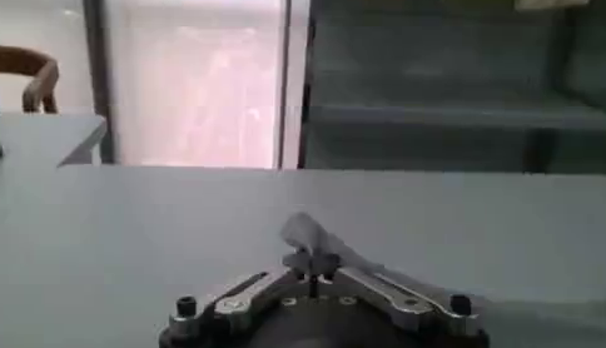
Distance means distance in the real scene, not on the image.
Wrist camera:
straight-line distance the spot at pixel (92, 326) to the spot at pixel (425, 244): 28.6 cm
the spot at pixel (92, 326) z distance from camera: 27.3 cm
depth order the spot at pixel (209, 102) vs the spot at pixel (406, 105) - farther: the spot at pixel (209, 102)
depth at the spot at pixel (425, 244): 39.6 cm
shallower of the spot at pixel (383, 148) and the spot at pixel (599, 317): the spot at pixel (599, 317)
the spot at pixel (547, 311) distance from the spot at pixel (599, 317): 3.8 cm
